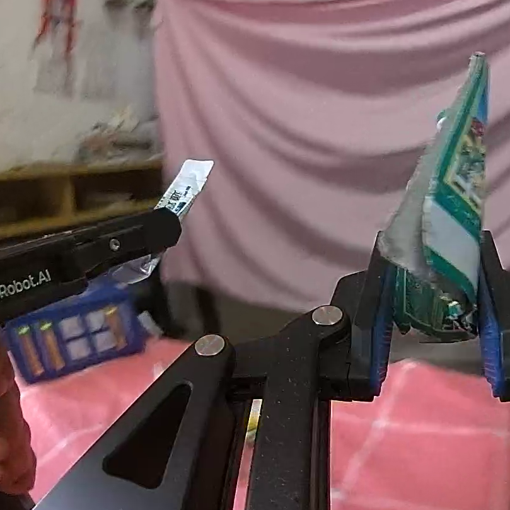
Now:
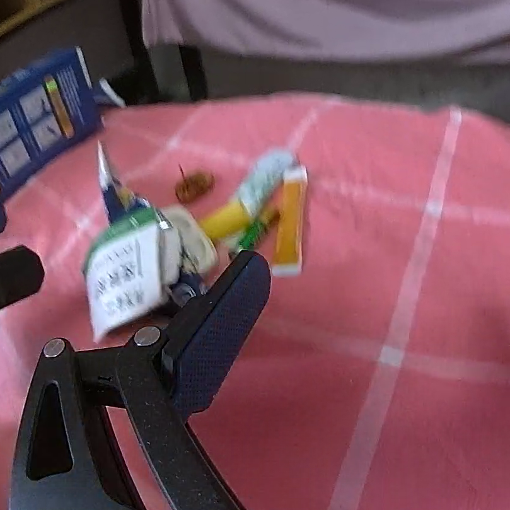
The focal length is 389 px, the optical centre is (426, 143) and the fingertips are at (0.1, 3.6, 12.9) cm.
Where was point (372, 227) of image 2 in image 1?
[338, 434]
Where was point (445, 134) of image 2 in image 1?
[396, 378]
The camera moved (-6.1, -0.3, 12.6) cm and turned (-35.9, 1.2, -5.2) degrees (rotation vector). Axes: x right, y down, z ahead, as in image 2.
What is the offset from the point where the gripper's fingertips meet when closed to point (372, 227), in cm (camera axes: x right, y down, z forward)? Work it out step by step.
Same point in image 1: (338, 434)
Lens distortion: too large to triangulate
Depth ≈ 20.5 cm
Right of the camera = (x − centre x) × depth / focal length = (372 − 426) × 20.5 / 389 = -2.8 cm
Down from the camera = (y − centre y) × depth / focal length = (227 − 143) × 20.5 / 389 = 4.4 cm
From the fingertips = (right, down, depth) − fingertips = (-2.8, 4.4, 20.5) − (0.1, 3.6, 12.9) = (-2.9, 0.8, 7.6) cm
Between the fingers? no
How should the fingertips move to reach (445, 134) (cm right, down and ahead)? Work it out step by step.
Same point in image 1: (396, 378)
Lens distortion: too large to triangulate
Depth ≈ 27.8 cm
Right of the camera = (x − centre x) × depth / focal length = (445 − 426) × 27.8 / 389 = 1.4 cm
Down from the camera = (y − centre y) × depth / focal length = (134 − 143) × 27.8 / 389 = -0.6 cm
From the fingertips = (right, down, depth) − fingertips = (1.4, -0.6, 27.8) − (0.1, 3.6, 12.9) = (1.3, -4.2, 14.9) cm
Between the fingers? no
